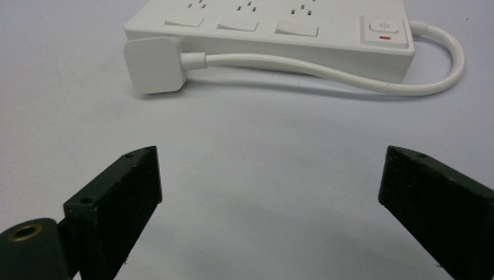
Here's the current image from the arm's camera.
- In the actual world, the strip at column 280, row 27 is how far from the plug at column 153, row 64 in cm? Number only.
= 9.2
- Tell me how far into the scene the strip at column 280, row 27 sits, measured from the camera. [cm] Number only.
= 18.0
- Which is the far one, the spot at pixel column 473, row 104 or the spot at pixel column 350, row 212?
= spot at pixel column 473, row 104
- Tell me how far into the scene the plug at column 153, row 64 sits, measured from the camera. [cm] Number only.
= 16.8
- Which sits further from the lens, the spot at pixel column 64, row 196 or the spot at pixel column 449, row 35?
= spot at pixel column 449, row 35
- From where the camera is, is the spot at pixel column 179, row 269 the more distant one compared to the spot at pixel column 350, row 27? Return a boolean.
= False
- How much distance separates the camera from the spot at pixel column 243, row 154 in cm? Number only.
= 14.7
